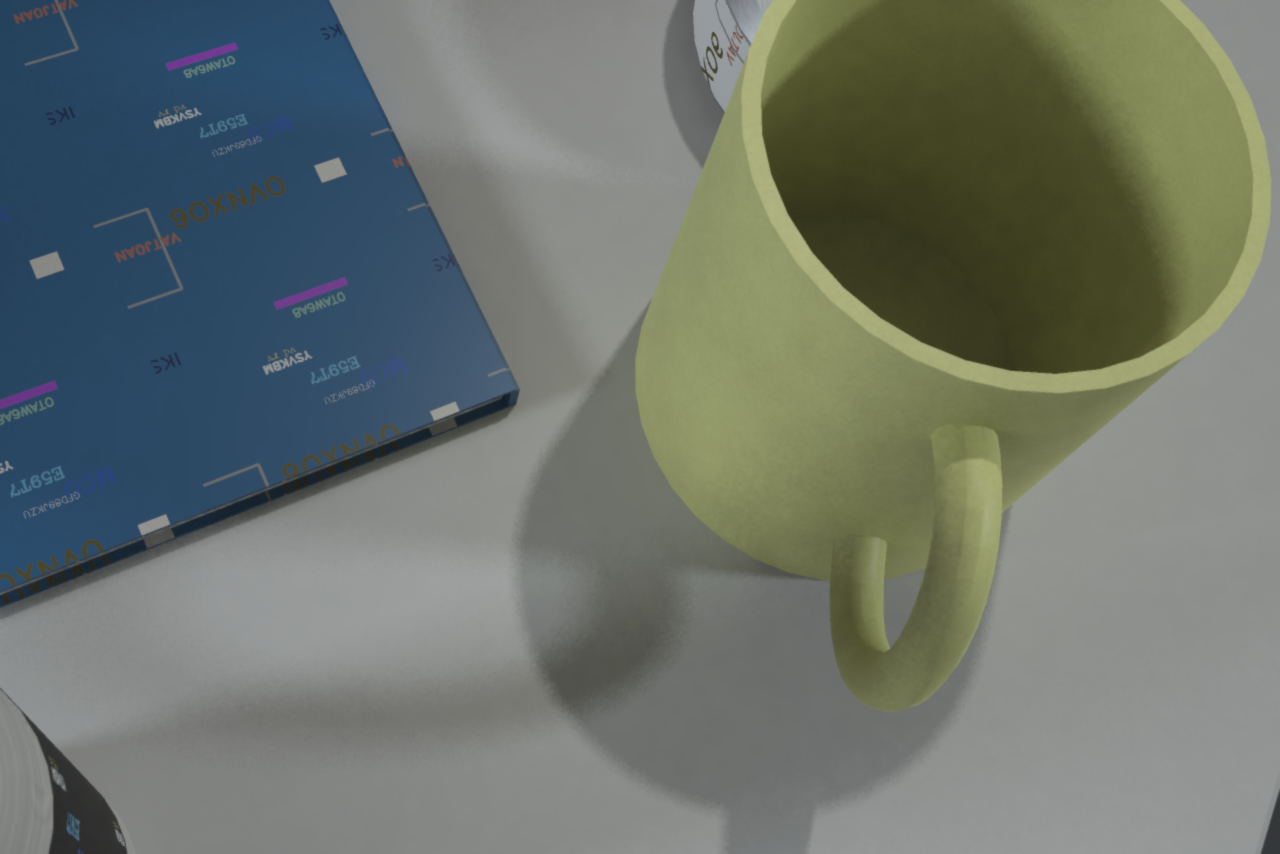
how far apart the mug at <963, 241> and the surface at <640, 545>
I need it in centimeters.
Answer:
9.5cm
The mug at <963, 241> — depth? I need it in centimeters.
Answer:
34.7cm
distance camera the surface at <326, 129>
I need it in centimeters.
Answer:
33.7cm
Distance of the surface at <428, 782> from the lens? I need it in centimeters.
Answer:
30.2cm
